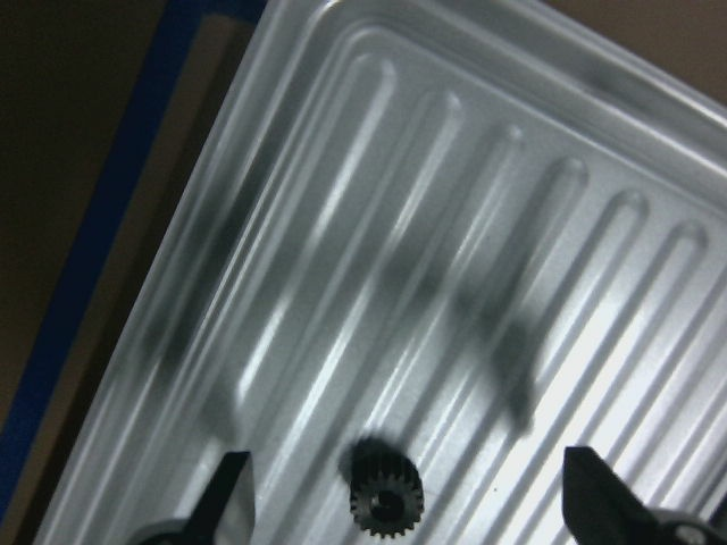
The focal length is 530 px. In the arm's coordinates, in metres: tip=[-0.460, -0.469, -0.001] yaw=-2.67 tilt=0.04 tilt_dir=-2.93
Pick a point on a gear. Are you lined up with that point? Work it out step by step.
Gear: at (387, 494)
Spot straight below the gripper: (404, 462)
Gap right in the image ≈ -0.005 m
Gap up in the image ≈ -0.006 m
Image right, in the arm's axes = (cos(yaw), sin(yaw)) = (cos(-2.67), sin(-2.67)) = (-0.891, -0.454)
Image up, in the arm's axes = (-sin(yaw), cos(yaw)) = (0.454, -0.891)
Move = gap right × image right + gap up × image up = -0.005 × (-0.891, -0.454) + (-0.006) × (0.454, -0.891) = (0.002, 0.008) m
Goal = tip + move = (-0.460, -0.469) + (0.002, 0.008) = (-0.458, -0.461) m
Distance to move = √(0.002² + 0.008²) = 0.008 m
Lined up (within 0.02 m)? 0.008 < 0.02, so yes
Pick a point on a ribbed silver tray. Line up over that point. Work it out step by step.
Ribbed silver tray: at (445, 244)
Spot straight below the gripper: (404, 462)
Gap right in the image ≈ 0.013 m
Gap up in the image ≈ 0.067 m
Image right, in the arm's axes = (cos(yaw), sin(yaw)) = (cos(-2.67), sin(-2.67)) = (-0.891, -0.454)
Image up, in the arm's axes = (-sin(yaw), cos(yaw)) = (0.454, -0.891)
Move = gap right × image right + gap up × image up = 0.013 × (-0.891, -0.454) + 0.067 × (0.454, -0.891) = (0.019, -0.066) m
Goal = tip + move = (-0.460, -0.469) + (0.019, -0.066) = (-0.441, -0.535) m
Distance to move = √(0.019² + (-0.066)²) = 0.069 m
Already lined up (within 0.02 m)? 0.069 ≥ 0.02, so no
